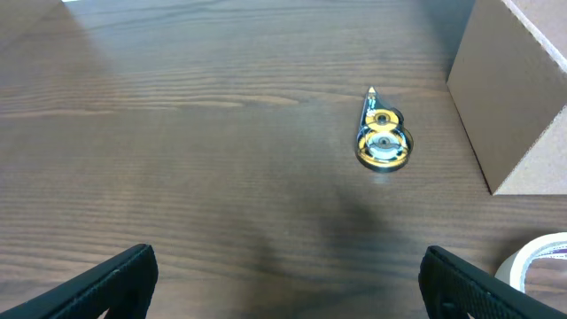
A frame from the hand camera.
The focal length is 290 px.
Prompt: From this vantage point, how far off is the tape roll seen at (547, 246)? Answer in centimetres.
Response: 16.8cm

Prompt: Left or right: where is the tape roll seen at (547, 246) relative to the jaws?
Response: Right

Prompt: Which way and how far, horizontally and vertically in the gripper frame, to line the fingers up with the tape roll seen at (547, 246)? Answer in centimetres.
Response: Right 15.6cm, down 4.8cm

